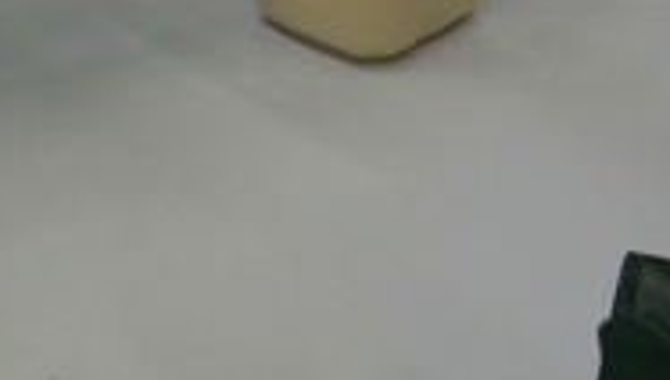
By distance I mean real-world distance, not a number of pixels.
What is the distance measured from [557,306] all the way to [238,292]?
0.093 m

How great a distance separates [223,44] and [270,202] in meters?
0.113

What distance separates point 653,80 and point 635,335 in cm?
26.7

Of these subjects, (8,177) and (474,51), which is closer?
(8,177)

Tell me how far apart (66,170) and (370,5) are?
0.136 metres

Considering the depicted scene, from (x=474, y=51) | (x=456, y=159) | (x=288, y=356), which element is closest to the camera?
(x=288, y=356)

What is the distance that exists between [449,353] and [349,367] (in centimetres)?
2.8

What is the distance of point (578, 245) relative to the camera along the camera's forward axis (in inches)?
10.23

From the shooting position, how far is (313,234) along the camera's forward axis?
0.849 ft

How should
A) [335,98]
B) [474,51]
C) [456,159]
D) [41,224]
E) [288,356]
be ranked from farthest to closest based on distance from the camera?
1. [474,51]
2. [335,98]
3. [456,159]
4. [41,224]
5. [288,356]

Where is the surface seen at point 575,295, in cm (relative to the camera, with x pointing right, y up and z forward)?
(6.9, -3.2, 24.3)

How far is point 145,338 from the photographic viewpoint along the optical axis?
221 mm

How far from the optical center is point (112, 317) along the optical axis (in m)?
0.227

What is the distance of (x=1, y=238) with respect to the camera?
0.825 ft

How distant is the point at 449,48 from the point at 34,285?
207mm

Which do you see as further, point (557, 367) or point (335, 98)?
point (335, 98)

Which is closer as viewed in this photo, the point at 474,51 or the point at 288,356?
the point at 288,356

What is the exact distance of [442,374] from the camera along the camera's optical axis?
217 mm

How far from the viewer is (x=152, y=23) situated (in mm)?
371

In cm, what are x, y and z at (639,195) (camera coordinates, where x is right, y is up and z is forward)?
(9.9, -0.3, 28.1)

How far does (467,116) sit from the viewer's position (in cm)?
31.5

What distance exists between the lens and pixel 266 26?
368mm

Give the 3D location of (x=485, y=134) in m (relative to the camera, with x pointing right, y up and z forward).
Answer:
(0.054, 0.020, 0.306)
